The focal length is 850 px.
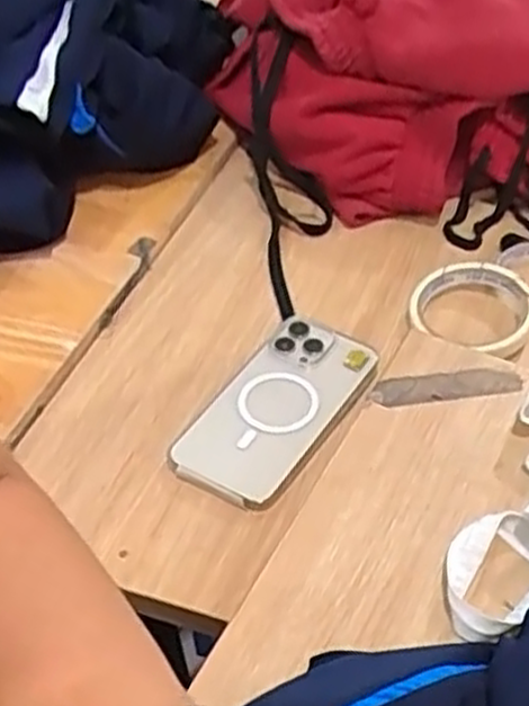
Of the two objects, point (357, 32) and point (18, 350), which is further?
point (357, 32)

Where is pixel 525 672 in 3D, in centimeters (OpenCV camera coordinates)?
(10.8, 13.2, 32.9)

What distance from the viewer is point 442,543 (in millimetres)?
461

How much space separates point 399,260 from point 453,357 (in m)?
0.16

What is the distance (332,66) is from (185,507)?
39.2 centimetres

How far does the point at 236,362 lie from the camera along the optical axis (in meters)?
0.62

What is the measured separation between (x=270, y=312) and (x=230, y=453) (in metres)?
0.14

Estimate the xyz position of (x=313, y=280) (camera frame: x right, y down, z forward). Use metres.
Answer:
(0.040, -0.053, 0.692)

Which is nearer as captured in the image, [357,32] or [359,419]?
[359,419]

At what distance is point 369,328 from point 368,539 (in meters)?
0.22

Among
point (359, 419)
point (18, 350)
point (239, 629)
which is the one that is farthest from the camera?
point (18, 350)

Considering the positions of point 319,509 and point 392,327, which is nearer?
point 319,509

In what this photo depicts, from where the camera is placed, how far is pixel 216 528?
530 mm

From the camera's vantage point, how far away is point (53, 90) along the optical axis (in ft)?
2.17

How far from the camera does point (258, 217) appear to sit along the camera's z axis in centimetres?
75.8

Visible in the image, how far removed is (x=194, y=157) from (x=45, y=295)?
207 mm

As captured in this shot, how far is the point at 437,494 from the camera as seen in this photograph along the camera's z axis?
490 mm

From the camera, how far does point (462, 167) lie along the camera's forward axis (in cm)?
76.5

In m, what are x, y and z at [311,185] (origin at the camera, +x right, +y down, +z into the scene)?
(0.042, -0.135, 0.760)

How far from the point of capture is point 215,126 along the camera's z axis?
0.83m

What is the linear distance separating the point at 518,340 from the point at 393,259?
0.442 feet

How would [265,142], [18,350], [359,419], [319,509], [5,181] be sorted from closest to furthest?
[319,509]
[359,419]
[18,350]
[5,181]
[265,142]

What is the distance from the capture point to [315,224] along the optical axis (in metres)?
0.75
